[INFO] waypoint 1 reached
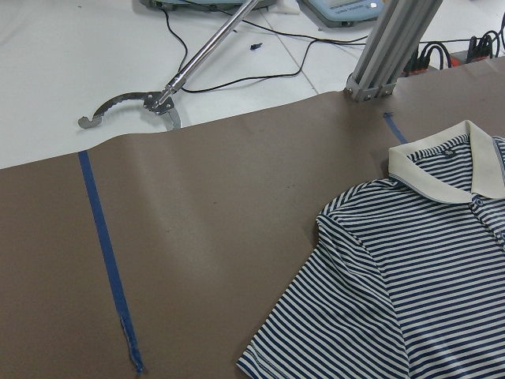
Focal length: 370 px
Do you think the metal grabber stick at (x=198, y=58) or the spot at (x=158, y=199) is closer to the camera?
The spot at (x=158, y=199)
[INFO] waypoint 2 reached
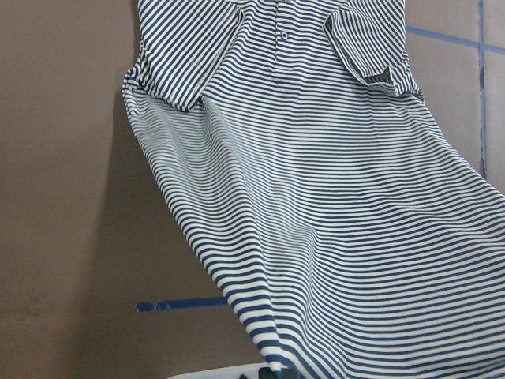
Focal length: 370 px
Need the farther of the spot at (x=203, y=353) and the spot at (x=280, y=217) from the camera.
The spot at (x=203, y=353)
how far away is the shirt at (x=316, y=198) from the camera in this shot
407 mm
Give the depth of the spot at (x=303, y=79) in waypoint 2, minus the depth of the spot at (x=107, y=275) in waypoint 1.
133 mm
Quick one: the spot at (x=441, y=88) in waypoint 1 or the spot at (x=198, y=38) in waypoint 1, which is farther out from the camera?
The spot at (x=198, y=38) in waypoint 1
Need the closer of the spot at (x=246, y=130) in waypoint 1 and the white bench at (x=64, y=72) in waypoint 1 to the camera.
The spot at (x=246, y=130) in waypoint 1
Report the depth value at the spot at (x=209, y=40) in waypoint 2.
446 mm
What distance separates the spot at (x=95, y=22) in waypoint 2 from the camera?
410 mm
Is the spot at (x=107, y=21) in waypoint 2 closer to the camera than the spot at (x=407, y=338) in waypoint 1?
Nope
